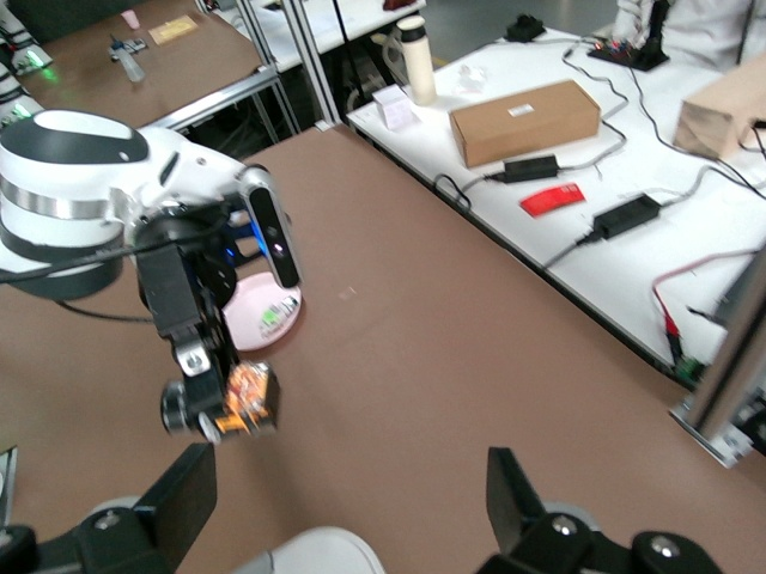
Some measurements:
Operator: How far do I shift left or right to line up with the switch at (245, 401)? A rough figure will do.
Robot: It's 98mm left.
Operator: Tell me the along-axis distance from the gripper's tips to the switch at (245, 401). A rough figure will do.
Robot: 197mm in the pointing direction.
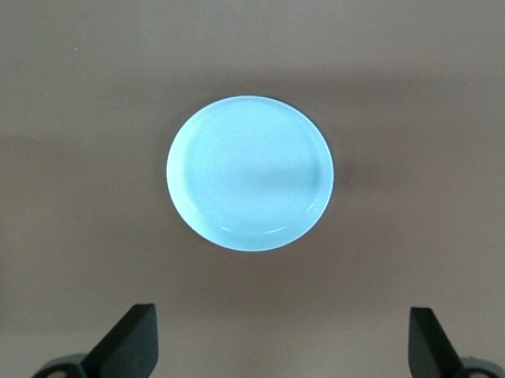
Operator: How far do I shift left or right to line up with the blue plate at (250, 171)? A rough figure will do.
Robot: It's 60mm left.
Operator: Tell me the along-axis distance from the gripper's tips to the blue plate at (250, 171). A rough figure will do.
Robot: 333mm in the pointing direction.
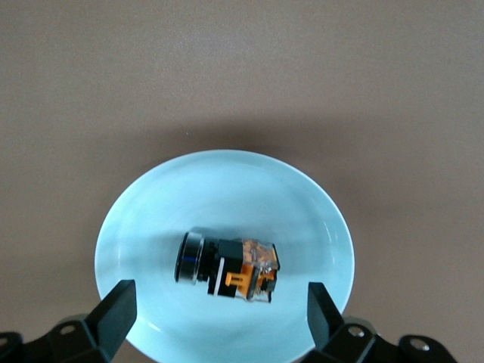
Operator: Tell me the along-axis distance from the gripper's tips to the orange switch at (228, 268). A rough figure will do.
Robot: 24mm in the pointing direction.
